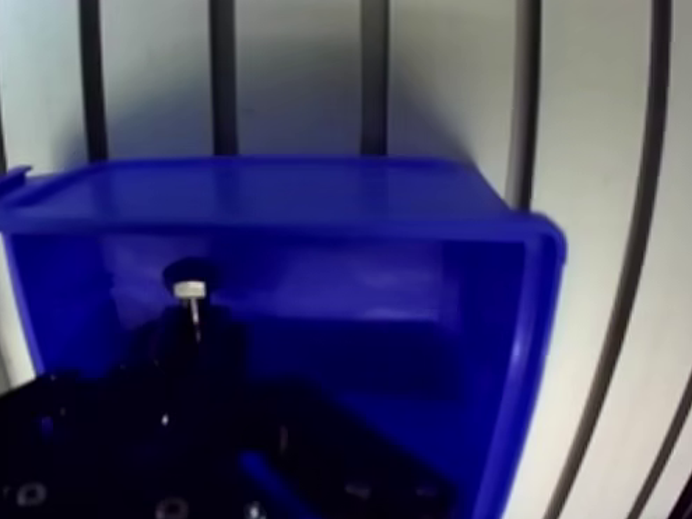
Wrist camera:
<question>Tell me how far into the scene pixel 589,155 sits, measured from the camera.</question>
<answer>16.8 cm</answer>
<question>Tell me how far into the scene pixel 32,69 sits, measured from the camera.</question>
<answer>16.7 cm</answer>
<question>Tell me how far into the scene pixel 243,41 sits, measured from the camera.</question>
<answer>16.2 cm</answer>
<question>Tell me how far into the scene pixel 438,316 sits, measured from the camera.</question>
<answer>19.0 cm</answer>
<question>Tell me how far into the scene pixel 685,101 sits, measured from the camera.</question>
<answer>15.7 cm</answer>
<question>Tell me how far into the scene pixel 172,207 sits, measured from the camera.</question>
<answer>11.6 cm</answer>
